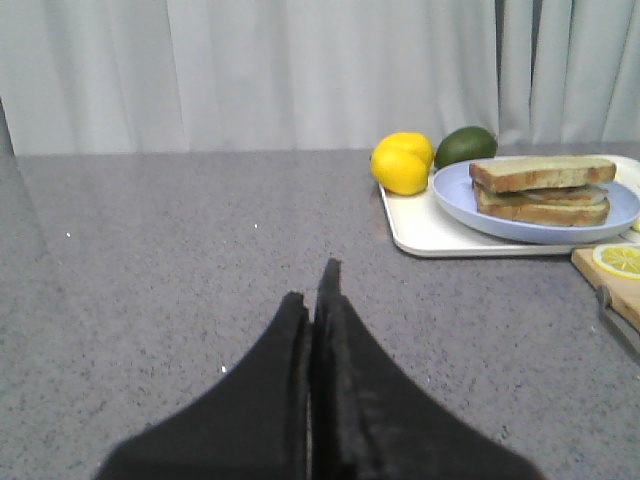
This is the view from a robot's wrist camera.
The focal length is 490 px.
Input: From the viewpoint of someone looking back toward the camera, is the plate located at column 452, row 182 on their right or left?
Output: Left
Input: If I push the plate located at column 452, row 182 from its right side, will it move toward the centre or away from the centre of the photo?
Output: Toward the centre
